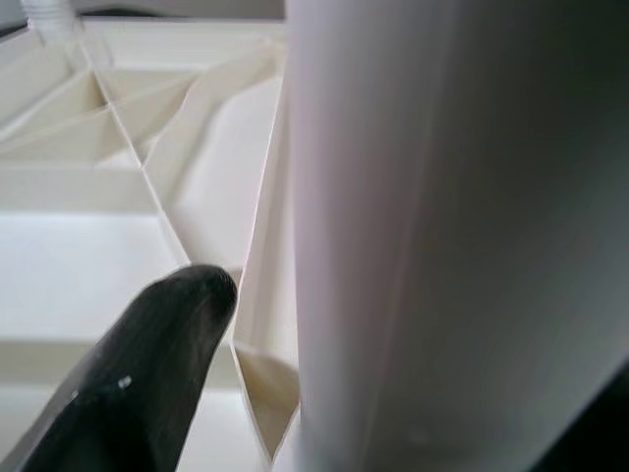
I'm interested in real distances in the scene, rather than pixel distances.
A straight line from the spot at (465, 115) to the spot at (466, 206) would be 0.012 metres long.
From the look of it, the spot at (609, 160) is 0.046 metres from the camera.
The distance between the lens and the spot at (377, 132) is 0.072 metres.
A straight line from the spot at (391, 95) to the spot at (609, 160) would be 0.033 metres long.
The spot at (483, 191) and the spot at (501, 178) sit about 0.003 metres from each other.
The camera's distance to the spot at (483, 191) comes out to 0.053 metres.
The spot at (501, 178) lies at roughly 0.051 metres from the camera.
The depth at the spot at (391, 95) is 0.066 metres.
